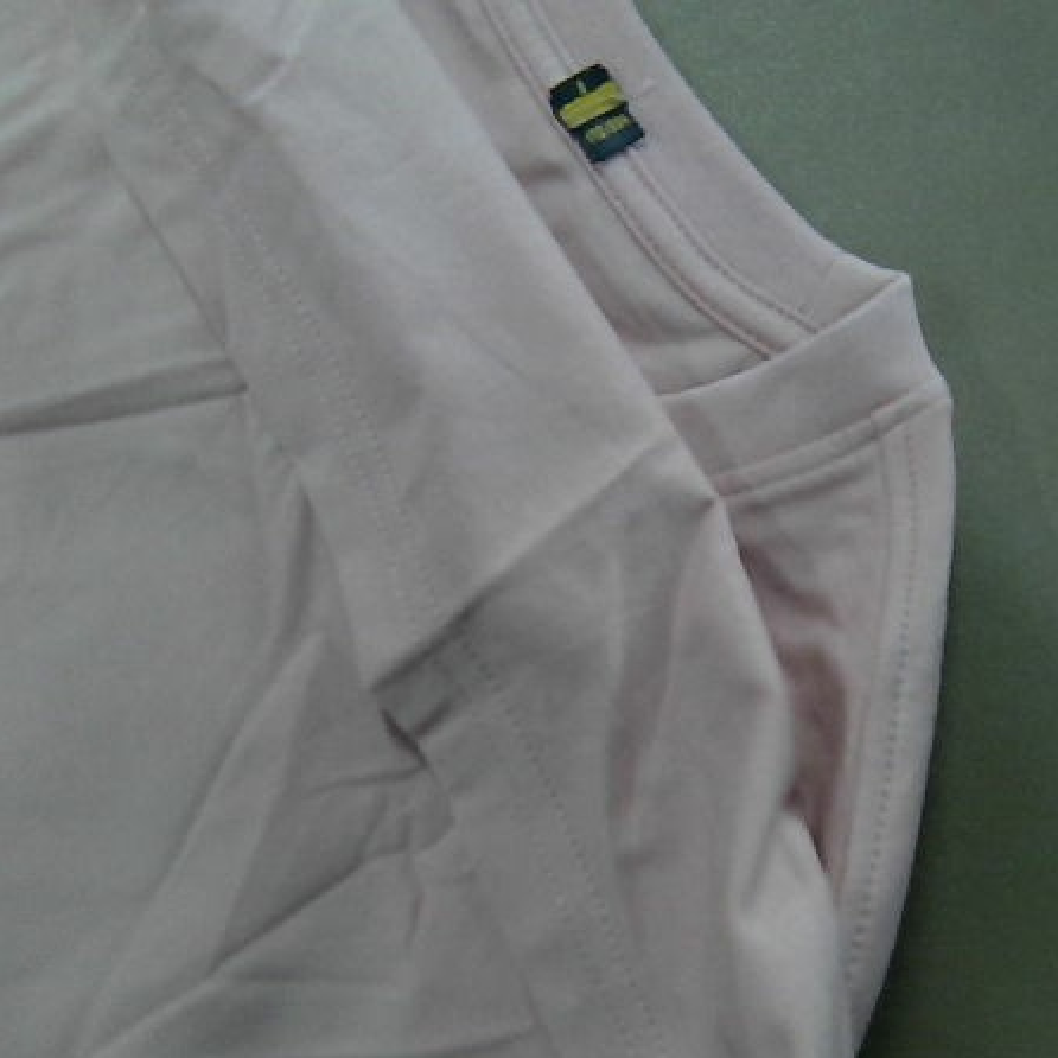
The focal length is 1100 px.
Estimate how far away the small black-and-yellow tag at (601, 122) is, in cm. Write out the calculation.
True size: about 1.6 cm
Opposite edges: (571, 77), (620, 150)
Size in pixels = sqrt((620 - 571)^2 + (150 - 77)^2) = 88 px
Depth = focal length * true size / size in pixels = 1100 * 1.6 / 88 = 20.0 cm
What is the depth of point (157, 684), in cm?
19.5
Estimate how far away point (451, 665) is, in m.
0.184
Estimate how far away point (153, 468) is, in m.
0.200
